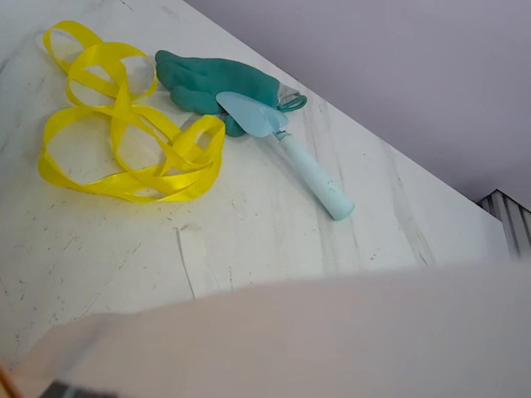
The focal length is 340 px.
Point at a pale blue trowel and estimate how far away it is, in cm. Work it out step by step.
Pixel: (260, 119)
Endpoints: (233, 92), (353, 210)
Apparent size = √((353 − 233)² + (210 − 92)²) = 168 px
True size ≈ 18.9 cm
Depth = focal length × true size / apparent size = 340 × 18.9 / 168 = 38.2 cm
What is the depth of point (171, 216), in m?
0.30
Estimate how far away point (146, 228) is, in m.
0.28
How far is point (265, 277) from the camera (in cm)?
29.5
